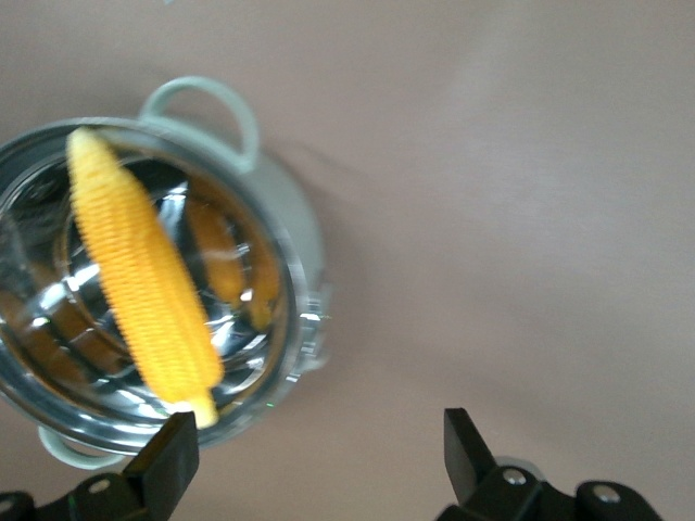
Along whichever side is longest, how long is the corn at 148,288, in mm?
~214 millimeters.
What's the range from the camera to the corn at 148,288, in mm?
~269 millimeters.
